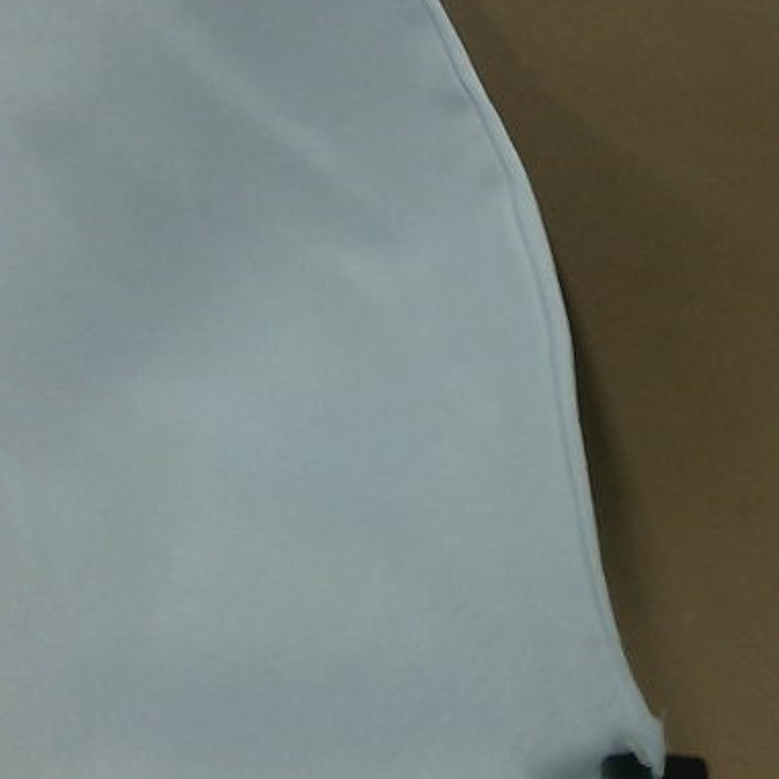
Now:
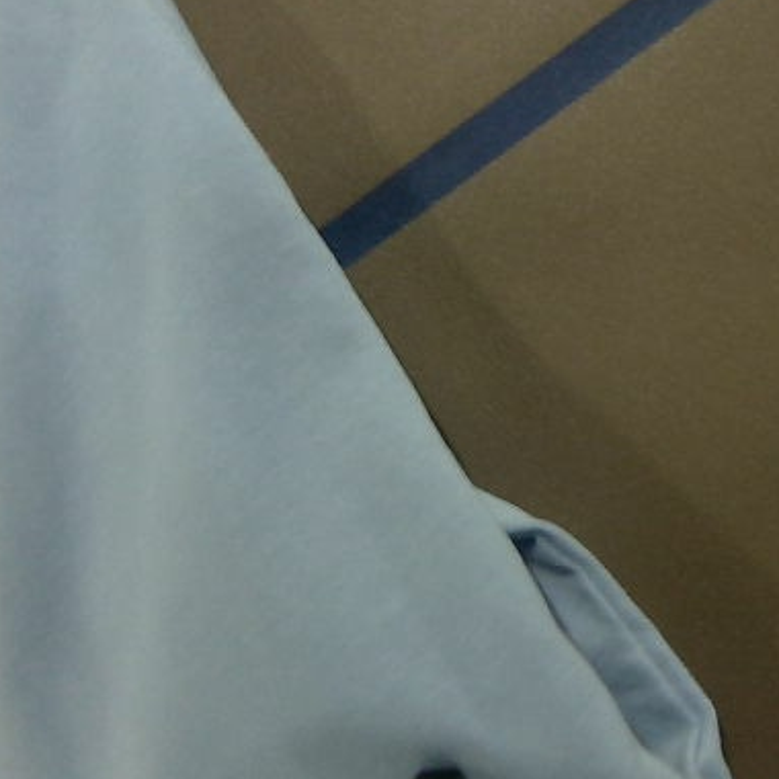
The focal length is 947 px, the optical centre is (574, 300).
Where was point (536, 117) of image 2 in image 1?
out of view
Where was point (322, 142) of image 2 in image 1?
out of view
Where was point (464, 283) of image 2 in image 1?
out of view
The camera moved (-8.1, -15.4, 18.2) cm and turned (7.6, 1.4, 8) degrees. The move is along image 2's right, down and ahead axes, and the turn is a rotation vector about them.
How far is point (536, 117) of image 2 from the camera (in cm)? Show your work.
In image 1: out of view, so can't triangulate
Depth by eye ≈ 18.4 cm
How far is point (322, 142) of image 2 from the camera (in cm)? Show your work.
In image 1: out of view, so can't triangulate
Depth by eye ≈ 19.1 cm
